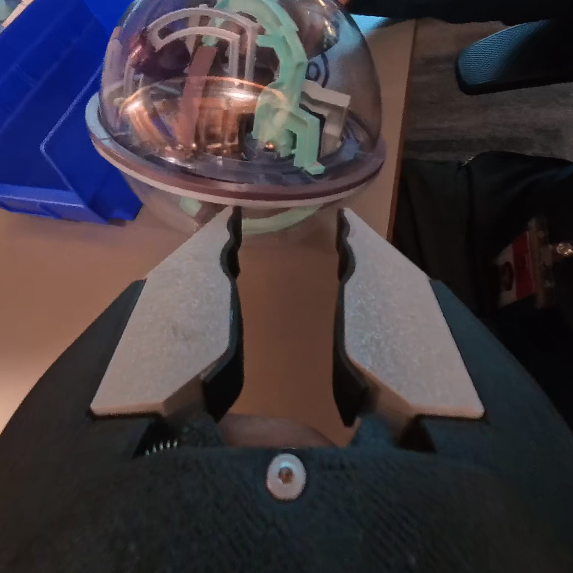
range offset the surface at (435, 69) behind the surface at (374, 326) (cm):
114.3
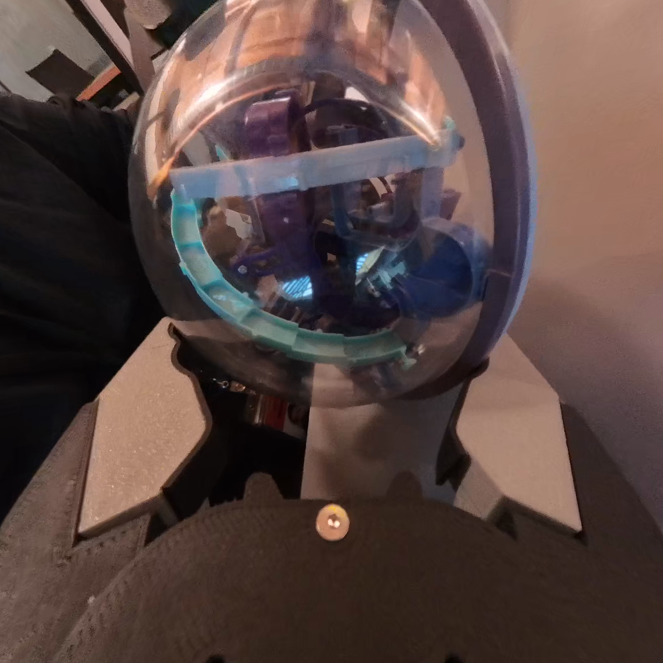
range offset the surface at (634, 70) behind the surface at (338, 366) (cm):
10.7
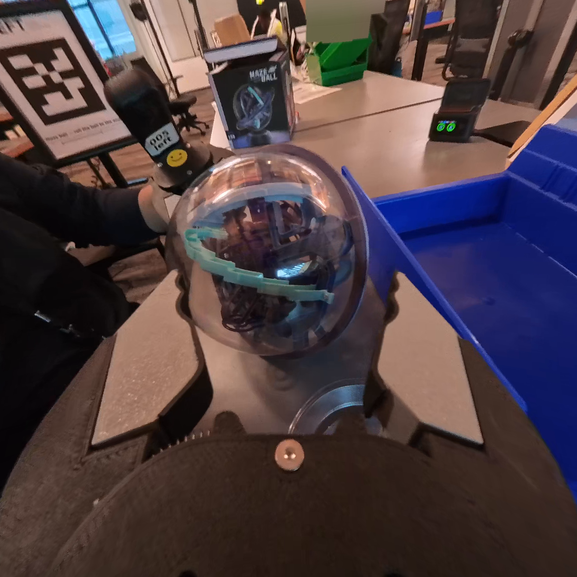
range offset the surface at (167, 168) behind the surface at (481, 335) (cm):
7.0
